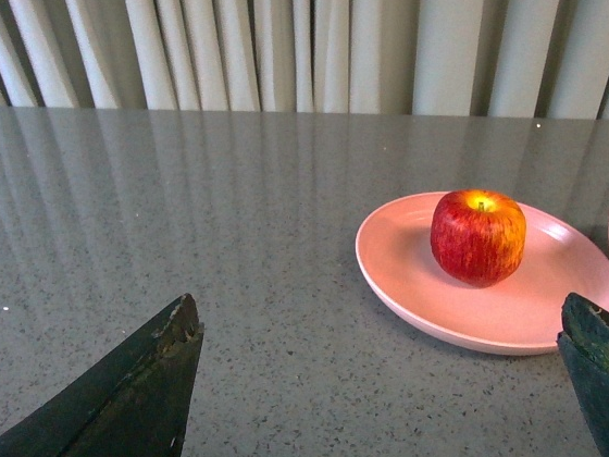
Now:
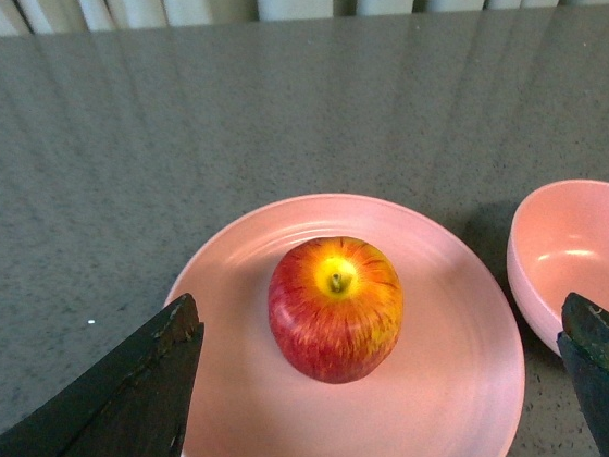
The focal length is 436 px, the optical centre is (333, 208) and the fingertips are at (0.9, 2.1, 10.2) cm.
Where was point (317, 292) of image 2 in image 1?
[468, 206]
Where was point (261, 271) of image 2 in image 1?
[418, 232]
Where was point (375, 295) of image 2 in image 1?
[507, 211]
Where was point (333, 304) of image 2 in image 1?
[480, 211]
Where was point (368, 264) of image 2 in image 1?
[502, 199]
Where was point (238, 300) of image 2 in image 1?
[402, 244]
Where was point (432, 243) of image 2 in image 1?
[548, 229]
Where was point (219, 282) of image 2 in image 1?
[390, 231]
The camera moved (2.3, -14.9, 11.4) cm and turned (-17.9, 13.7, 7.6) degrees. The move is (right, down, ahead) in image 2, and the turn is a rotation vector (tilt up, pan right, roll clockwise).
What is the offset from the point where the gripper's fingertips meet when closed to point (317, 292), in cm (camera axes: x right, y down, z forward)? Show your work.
Match in image 1: (468, 206)
Lens distortion: small
With the camera's turn undone = (468, 206) rotated by (17.9, -13.7, -7.6) degrees = (353, 56)
Parallax in y = 56 - 292 = -236 px
Pixels from centre = 56 - 208 = -152 px
Depth = (focal length · move down - pixels from centre · move ahead) / parallax = (436 · (-14.9) - (-152) · 11.4) / (-236) = (-6496.4 - (-1732.8)) / (-236) = -4763.6 / (-236) = 20.2 cm
Right of the camera = (x - centre x) · depth / focal length = (317 - 333) · 20.2 / 436 = -0.7 cm
Down from the camera = (y - centre y) · depth / focal length = (292 - 208) · 20.2 / 436 = 3.9 cm
From the fingertips = (right, down, depth) - fingertips = (-0.7, 3.9, 20.2) - (0.9, 2.1, 10.2) = (-1.6, 1.8, 10.0) cm
Is that point where the fingertips would close? no
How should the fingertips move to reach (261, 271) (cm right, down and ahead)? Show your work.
Match in image 1: (418, 232)
Lens distortion: small
With the camera's turn undone = (418, 232) rotated by (17.9, -13.7, -7.6) degrees = (306, 89)
Parallax in y = 89 - 271 = -182 px
Pixels from centre = 89 - 208 = -119 px
Depth = (focal length · move down - pixels from centre · move ahead) / parallax = (436 · (-14.9) - (-119) · 11.4) / (-182) = (-6496.4 - (-1356.6)) / (-182) = -5139.8 / (-182) = 28.2 cm
Right of the camera = (x - centre x) · depth / focal length = (261 - 333) · 28.2 / 436 = -4.7 cm
Down from the camera = (y - centre y) · depth / focal length = (271 - 208) · 28.2 / 436 = 4.1 cm
From the fingertips = (right, down, depth) - fingertips = (-4.7, 4.1, 28.2) - (0.9, 2.1, 10.2) = (-5.6, 2.0, 18.0) cm
Is that point where the fingertips would close? no
